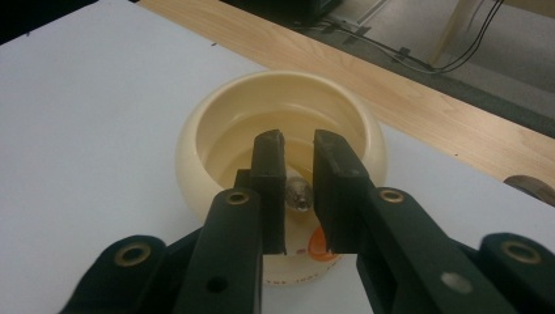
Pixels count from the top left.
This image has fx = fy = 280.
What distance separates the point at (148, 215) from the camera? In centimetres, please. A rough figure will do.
About 21 cm.

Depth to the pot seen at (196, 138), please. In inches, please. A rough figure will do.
About 5 in.

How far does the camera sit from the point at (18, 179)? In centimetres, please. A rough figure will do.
About 23 cm.

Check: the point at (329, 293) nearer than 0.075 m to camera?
No.

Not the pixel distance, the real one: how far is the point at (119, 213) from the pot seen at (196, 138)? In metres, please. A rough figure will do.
About 0.12 m.

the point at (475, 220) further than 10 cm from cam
Yes.

